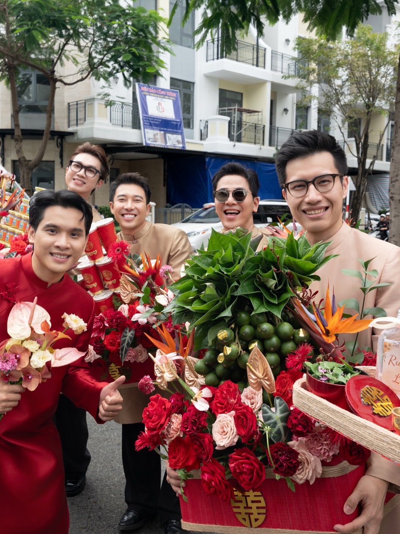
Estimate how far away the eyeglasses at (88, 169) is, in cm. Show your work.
Opposite edges: (69, 161), (99, 173)
Actual size ≈ 14.1 cm
Size in pixels = √((99 − 69)² + (173 − 161)²) = 32 px
Focal length ≈ 550 px
Depth = focal length × actual size / size in pixels = 550 × 14.1 / 32 = 242.3 cm
